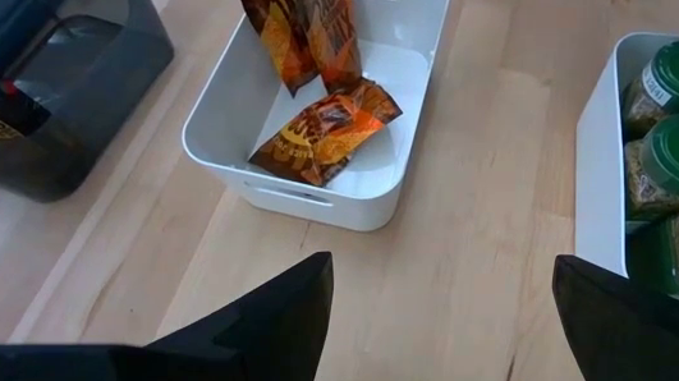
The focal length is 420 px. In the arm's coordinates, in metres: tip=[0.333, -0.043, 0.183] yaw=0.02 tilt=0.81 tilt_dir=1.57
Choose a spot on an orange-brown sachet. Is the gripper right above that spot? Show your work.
Orange-brown sachet: pixel (306, 154)
Spot straight below the gripper: (407, 355)
Error right in the image ≈ -0.074 m
Error up in the image ≈ 0.137 m
Image right, in the arm's axes = (cos(yaw), sin(yaw)) = (cos(0.02), sin(0.02)) = (1.000, 0.020)
Image up, in the arm's axes = (-sin(yaw), cos(yaw)) = (-0.020, 1.000)
Move = error right * image right + error up * image up = -0.074 * (1.000, 0.020) + 0.137 * (-0.020, 1.000) = (-0.077, 0.136) m
Target = tip + move = (0.333, -0.043) + (-0.077, 0.136) = (0.256, 0.093) m
Length of the move = sqrt((-0.077)^2 + 0.136^2) = 0.156 m
Lined up (within 0.02 m)? 0.156 >= 0.02, so no
